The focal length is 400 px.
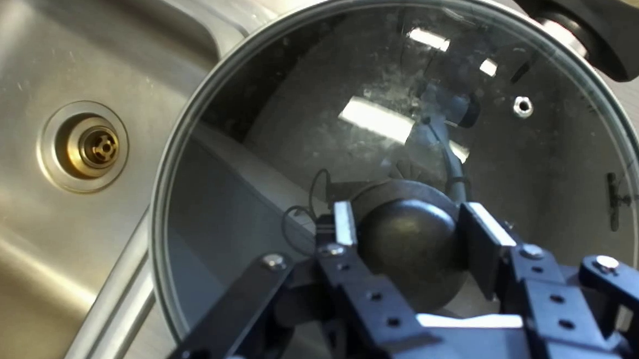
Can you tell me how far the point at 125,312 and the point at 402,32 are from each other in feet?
0.973

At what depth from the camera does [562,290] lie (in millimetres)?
98

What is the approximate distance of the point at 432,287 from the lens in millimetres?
156

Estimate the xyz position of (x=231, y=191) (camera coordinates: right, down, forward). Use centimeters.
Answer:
(-4.6, 0.6, 21.5)

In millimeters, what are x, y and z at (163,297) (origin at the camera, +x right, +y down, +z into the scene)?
(-82, 62, 213)

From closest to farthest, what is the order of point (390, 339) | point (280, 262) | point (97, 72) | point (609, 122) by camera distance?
point (390, 339) < point (280, 262) < point (609, 122) < point (97, 72)

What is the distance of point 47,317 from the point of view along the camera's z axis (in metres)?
0.484

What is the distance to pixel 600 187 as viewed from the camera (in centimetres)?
19.1

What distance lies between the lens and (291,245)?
0.215 metres

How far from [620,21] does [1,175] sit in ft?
2.138

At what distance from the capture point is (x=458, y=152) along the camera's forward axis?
0.199m

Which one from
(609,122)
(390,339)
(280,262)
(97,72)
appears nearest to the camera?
(390,339)

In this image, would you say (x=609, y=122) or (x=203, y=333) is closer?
(x=203, y=333)

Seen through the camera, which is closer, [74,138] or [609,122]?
[609,122]

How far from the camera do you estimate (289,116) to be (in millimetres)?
210

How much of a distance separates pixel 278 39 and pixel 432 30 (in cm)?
7.6

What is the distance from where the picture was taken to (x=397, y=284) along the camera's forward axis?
6.17 inches

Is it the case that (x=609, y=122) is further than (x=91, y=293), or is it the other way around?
(x=91, y=293)

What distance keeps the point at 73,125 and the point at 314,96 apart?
0.447m

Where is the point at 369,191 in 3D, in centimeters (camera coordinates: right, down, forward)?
(2.2, 0.5, 17.3)

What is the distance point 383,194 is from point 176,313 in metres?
0.129

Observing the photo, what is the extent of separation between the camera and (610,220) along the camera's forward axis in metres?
0.191
